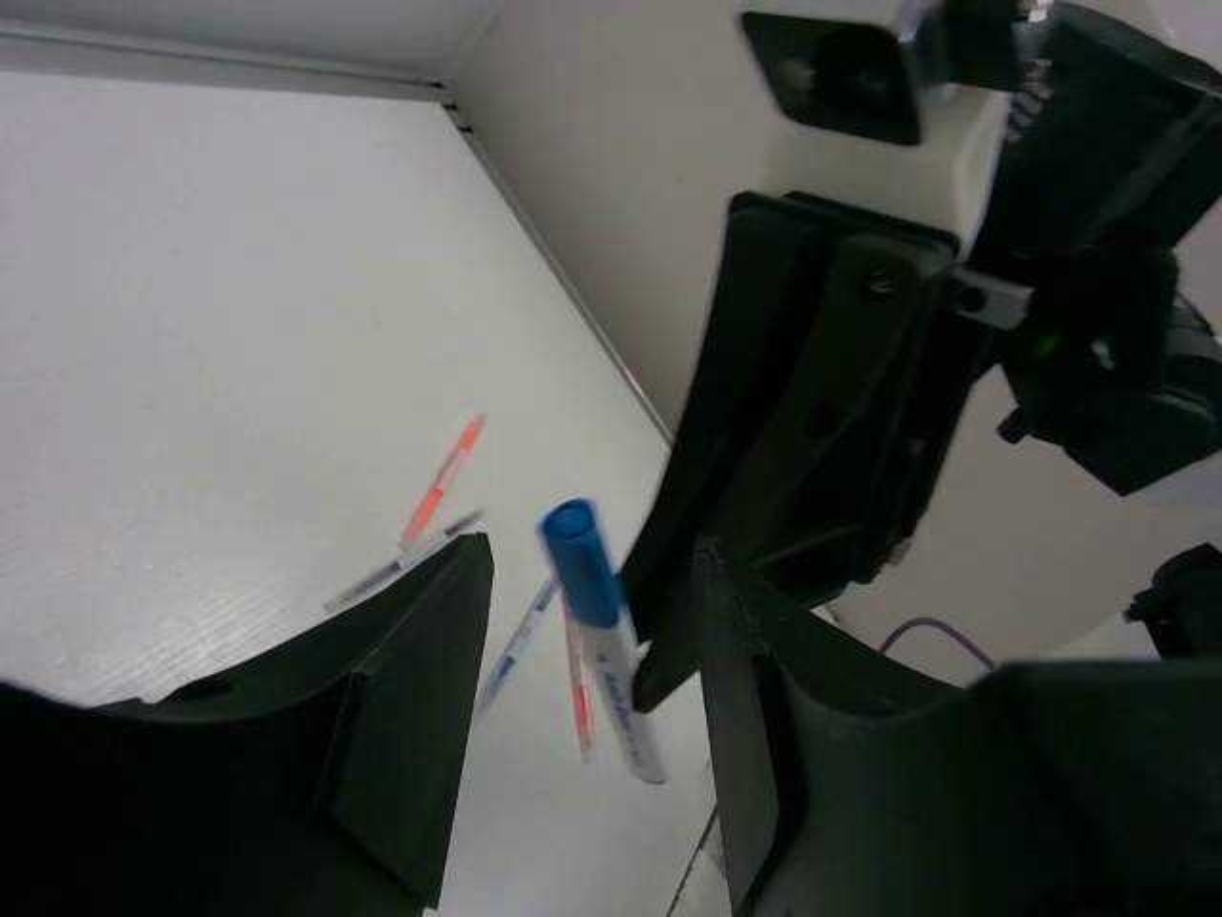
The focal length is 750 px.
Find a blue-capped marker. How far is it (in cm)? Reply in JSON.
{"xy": [592, 587], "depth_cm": 15.4}
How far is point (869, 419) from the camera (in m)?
0.189
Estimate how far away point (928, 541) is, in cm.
84.1
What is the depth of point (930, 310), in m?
0.171
